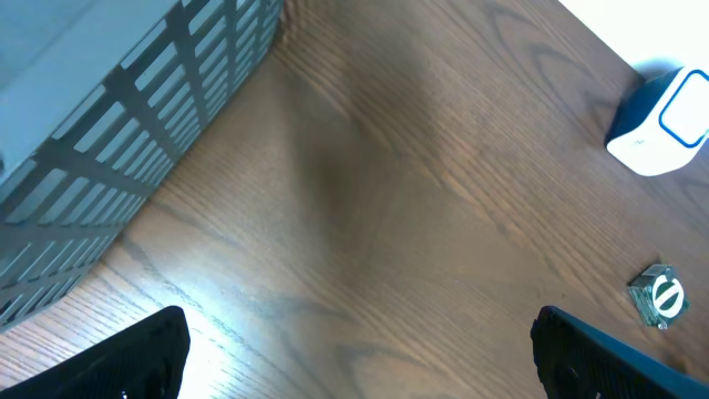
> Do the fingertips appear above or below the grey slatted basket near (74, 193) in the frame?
Below.
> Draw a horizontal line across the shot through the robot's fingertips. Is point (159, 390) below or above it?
Below.
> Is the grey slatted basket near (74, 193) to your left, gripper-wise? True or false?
True.
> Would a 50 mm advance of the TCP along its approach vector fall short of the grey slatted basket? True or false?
True.
